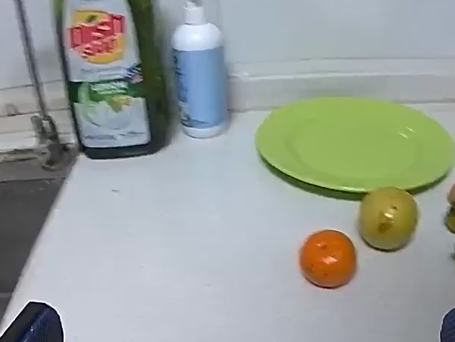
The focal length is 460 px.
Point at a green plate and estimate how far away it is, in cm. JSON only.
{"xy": [354, 145], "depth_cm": 50.5}
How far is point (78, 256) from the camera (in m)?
0.367
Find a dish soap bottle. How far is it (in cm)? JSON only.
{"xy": [105, 20], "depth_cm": 42.5}
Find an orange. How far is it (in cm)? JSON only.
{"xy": [329, 254], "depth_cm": 31.4}
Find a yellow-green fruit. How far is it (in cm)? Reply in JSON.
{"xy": [388, 216], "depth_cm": 33.5}
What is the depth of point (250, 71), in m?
0.599
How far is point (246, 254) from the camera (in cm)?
36.5
